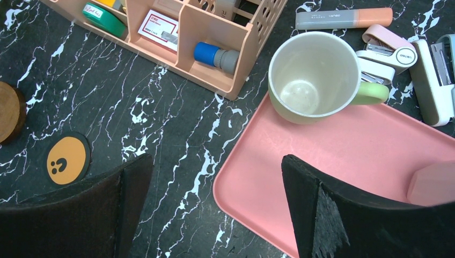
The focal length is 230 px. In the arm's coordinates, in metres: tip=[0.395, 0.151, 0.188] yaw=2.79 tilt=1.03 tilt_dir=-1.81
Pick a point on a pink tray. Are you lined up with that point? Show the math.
Pink tray: at (370, 144)
Going straight down, the gripper lands at: (243, 163)
Gap right in the image ≈ 0.159 m
Gap up in the image ≈ 0.021 m
Image right, in the arm's axes = (cos(yaw), sin(yaw)) = (cos(2.79), sin(2.79)) = (-0.939, 0.344)
Image up, in the arm's axes = (-sin(yaw), cos(yaw)) = (-0.344, -0.939)
Move = gap right × image right + gap up × image up = 0.159 × (-0.939, 0.344) + 0.021 × (-0.344, -0.939) = (-0.157, 0.035) m
Target = tip + move = (0.395, 0.151) + (-0.157, 0.035) = (0.238, 0.186) m
Length of the move = √((-0.157)² + 0.035²) = 0.161 m
Lined up (within 0.02 m)? 0.161 ≥ 0.02, so no
